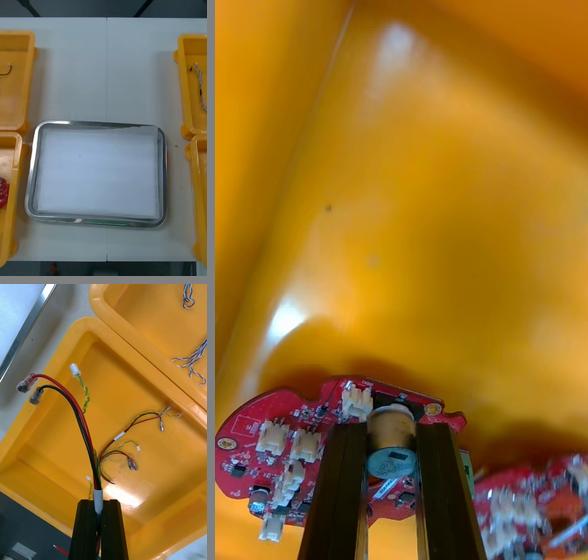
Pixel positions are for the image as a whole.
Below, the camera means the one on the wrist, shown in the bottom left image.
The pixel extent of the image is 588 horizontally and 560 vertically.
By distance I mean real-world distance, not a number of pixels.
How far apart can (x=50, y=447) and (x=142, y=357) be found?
225mm

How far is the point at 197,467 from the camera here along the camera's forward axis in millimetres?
295

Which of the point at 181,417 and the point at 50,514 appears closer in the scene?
the point at 181,417

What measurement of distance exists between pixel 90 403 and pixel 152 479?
181 millimetres

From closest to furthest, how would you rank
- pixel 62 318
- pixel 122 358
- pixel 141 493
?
pixel 122 358
pixel 62 318
pixel 141 493

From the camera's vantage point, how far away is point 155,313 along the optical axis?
22.5 cm

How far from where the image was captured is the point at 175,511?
31.7 centimetres

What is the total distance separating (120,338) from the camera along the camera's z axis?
0.599 feet

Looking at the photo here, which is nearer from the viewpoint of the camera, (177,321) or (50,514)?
(177,321)

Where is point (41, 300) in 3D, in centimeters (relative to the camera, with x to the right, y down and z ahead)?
(-7.2, -15.1, 20.9)

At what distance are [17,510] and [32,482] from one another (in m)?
1.25

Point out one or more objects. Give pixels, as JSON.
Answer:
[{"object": "red-black cable", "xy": [82, 426]}]

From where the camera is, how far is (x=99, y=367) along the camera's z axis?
0.26 meters

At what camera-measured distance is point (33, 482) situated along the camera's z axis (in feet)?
1.05

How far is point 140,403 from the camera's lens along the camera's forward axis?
0.881ft

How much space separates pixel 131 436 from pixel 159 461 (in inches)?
2.75

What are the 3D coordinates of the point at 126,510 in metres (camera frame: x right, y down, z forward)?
(0.056, 0.183, 0.348)

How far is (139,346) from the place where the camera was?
0.18 m
